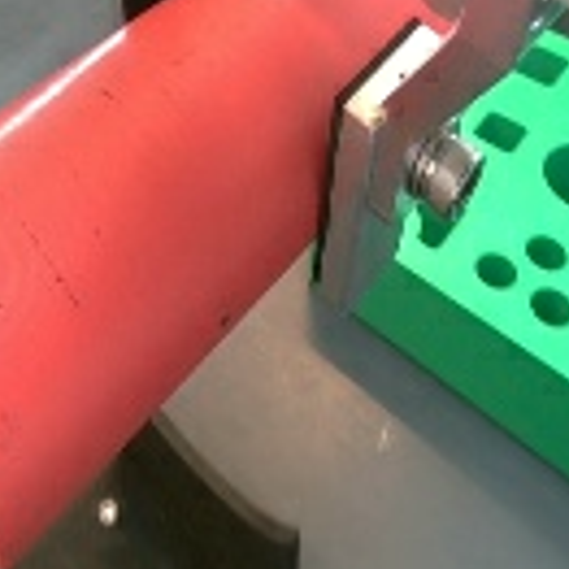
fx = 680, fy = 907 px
Is it the point at 536,149 or the point at 380,436 that's closer to the camera?
(A) the point at 380,436 (B) the point at 536,149
=> A
What's the depth of the point at 49,423 in this frame?
(A) 17.3 cm (B) 3.2 cm (C) 5.6 cm (D) 9.9 cm
=> D
Depth check: is the point at 10,41 in front of the point at 167,549 from the camera's point of view?
(A) Yes (B) No
=> B
Does the point at 80,288 fall at a range of less than 7.6 cm from the camera?
(A) No (B) Yes
=> A
